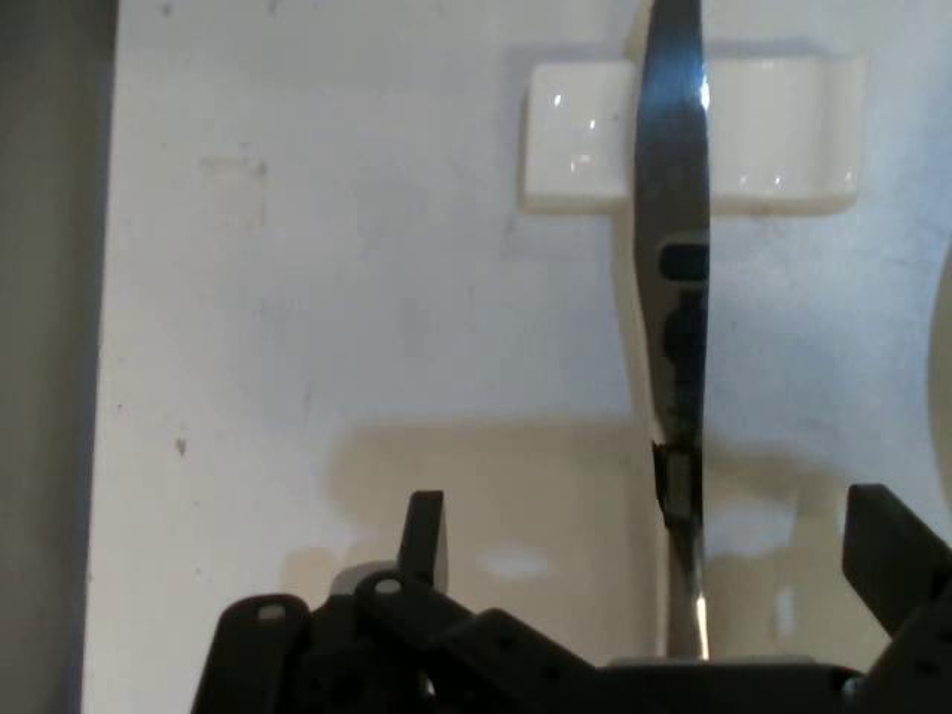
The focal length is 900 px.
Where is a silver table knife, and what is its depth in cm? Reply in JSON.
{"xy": [673, 186], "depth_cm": 20.7}
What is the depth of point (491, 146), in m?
0.23
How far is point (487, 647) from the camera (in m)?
0.11
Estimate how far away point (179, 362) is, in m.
0.25
